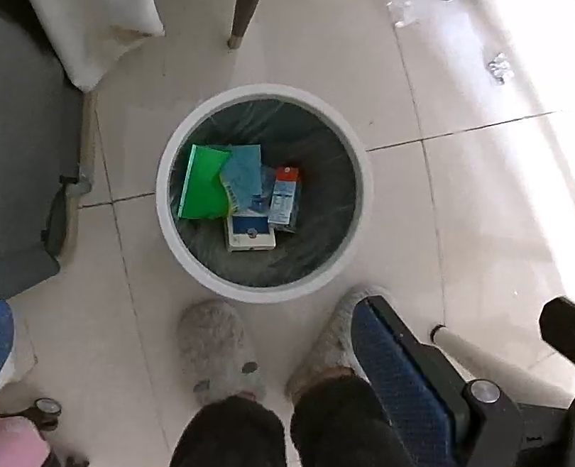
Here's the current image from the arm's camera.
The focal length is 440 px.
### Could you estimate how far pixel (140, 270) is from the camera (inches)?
~27.2 inches.

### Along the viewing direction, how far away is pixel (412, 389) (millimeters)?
~92 millimeters.

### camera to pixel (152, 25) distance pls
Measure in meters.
~0.488 meters.

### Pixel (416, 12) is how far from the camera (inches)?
~29.7 inches.

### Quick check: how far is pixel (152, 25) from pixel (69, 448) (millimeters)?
~755 millimeters.

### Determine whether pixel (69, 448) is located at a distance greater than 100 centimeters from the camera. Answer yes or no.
No.

